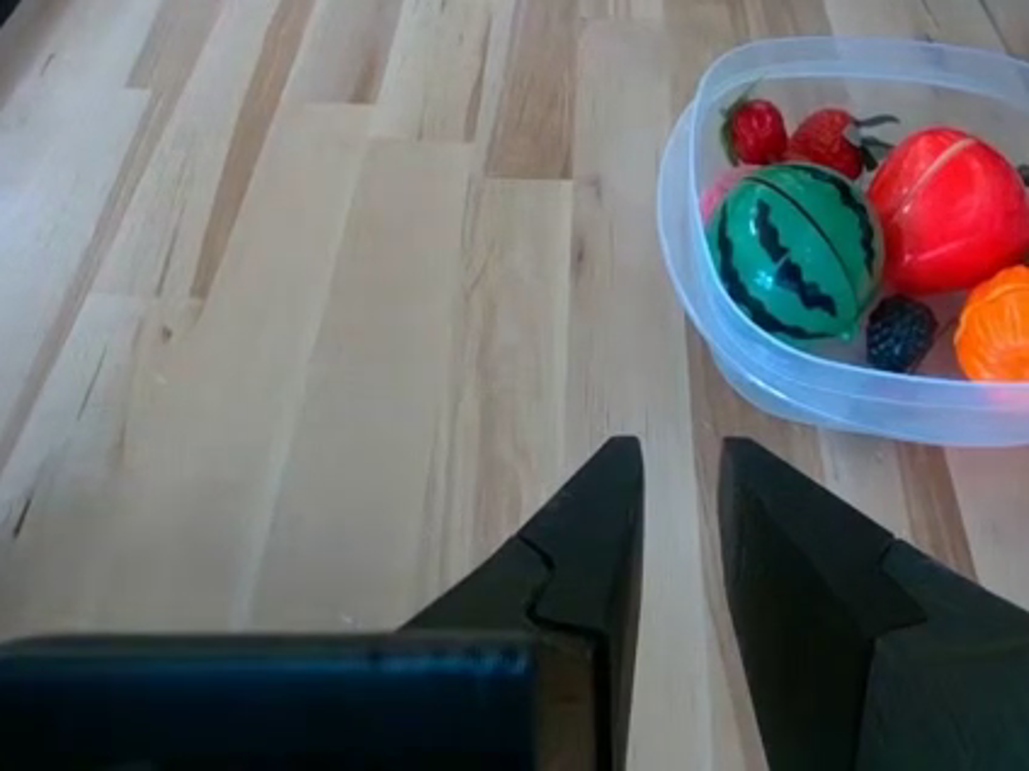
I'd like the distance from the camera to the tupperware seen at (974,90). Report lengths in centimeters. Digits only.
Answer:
37.9
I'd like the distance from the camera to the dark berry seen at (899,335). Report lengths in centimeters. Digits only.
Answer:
26.4
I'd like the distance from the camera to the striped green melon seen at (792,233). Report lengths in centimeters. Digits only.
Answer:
23.5
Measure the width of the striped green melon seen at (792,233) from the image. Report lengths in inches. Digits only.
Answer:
2.0
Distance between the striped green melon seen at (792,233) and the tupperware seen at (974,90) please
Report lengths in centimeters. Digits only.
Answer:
20.8
